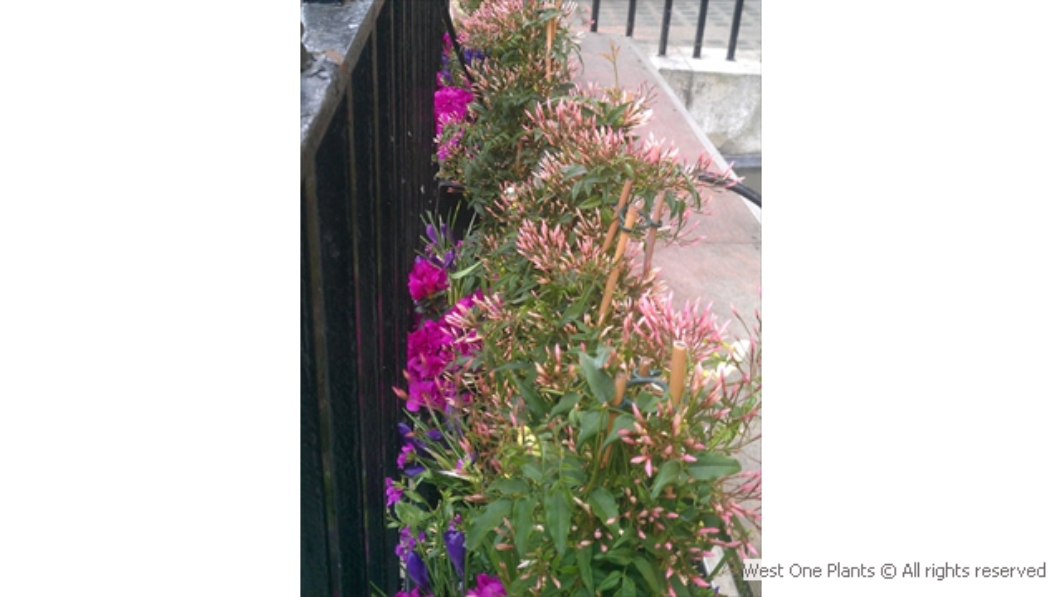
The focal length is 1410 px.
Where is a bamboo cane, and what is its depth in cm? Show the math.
Location: (616, 266)
Endpoints: (599, 324), (633, 204)
Apparent size = √((633 - 599)² + (324 - 204)²) = 125 px
Real size ≈ 14.4 cm
Depth = focal length · real size / apparent size = 1410 · 14.4 / 125 = 162.4 cm
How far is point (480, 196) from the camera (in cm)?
219.0
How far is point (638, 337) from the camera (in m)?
1.514
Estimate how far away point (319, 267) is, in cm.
132.4
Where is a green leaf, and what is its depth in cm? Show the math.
Location: (558, 518)
Endpoints: (556, 486), (560, 554)
Apparent size = √((560 - 556)² + (554 - 486)²) = 68 px
Real size ≈ 6.7 cm
Depth = focal length · real size / apparent size = 1410 · 6.7 / 68 = 138.9 cm
